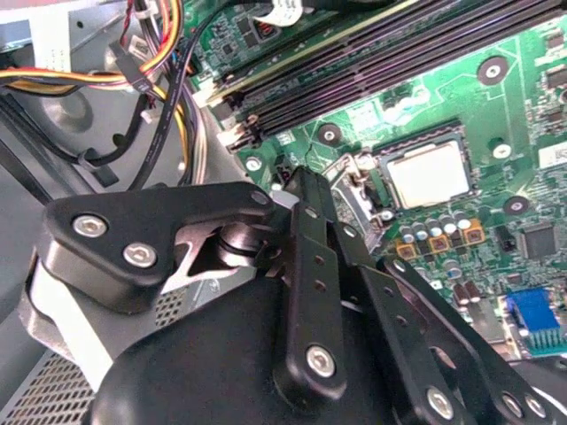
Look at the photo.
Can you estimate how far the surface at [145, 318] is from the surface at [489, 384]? About 8.0 centimetres.
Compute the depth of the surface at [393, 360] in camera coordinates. Approximately 7.3 centimetres.
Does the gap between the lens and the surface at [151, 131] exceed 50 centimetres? no
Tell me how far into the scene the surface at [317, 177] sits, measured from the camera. Looks like 15.7 centimetres.
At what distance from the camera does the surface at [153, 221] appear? The depth is 8.3 centimetres.
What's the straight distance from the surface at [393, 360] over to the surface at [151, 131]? Looks like 18.3 centimetres.
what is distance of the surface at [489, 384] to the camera The surface at [489, 384] sits about 8.1 centimetres away.
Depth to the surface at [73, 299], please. Looks like 6.9 centimetres.
